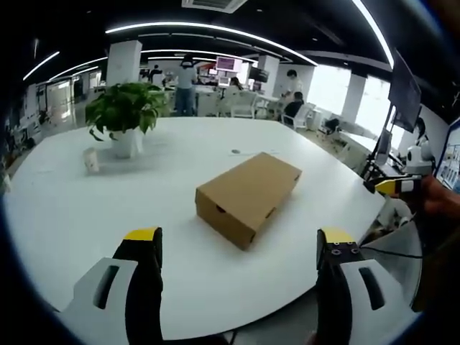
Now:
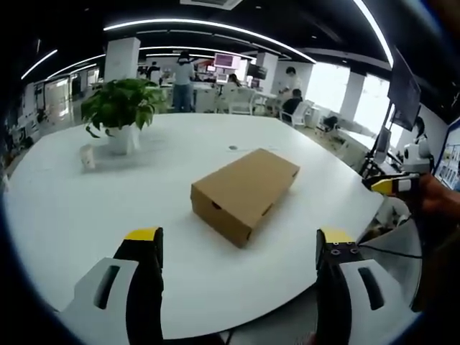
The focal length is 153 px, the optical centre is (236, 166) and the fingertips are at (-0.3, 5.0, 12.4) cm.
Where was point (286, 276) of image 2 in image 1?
[287, 278]
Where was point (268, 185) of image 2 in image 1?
[271, 189]
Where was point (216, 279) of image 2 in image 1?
[219, 281]
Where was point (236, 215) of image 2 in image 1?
[240, 218]
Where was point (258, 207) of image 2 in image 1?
[262, 210]
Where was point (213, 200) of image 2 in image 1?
[217, 203]
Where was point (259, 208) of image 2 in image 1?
[262, 211]
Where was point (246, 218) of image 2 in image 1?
[250, 221]
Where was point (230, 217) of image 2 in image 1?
[234, 220]
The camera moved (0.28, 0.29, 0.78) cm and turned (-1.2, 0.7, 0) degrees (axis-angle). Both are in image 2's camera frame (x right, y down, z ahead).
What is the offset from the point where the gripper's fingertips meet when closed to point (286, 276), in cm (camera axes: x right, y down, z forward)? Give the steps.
Match in image 1: (287, 278)
Lens distortion: too large to triangulate
Depth by eye ≈ 24.7 cm
Right of the camera ≈ 10.5 cm
Down from the camera ≈ 23.0 cm
Offset = (right, down, depth) − fingertips = (10.5, 23.0, 24.7) − (-0.3, 5.0, 12.4) = (10.8, 18.0, 12.3) cm
Between the fingers? no
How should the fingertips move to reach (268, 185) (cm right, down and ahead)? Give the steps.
Match in image 1: (271, 189)
Lens distortion: small
With the camera's turn undone = (271, 189) rotated by (1.2, -0.7, 0) degrees = (269, 186)
Parallax in x = 269 − 268 = 1 px, too small to triangulate
Depth by eye ≈ 35.5 cm
Right of the camera ≈ 7.6 cm
Down from the camera ≈ 4.5 cm
Offset = (right, down, depth) − fingertips = (7.6, 4.5, 35.5) − (-0.3, 5.0, 12.4) = (7.9, -0.5, 23.1) cm
Between the fingers? no
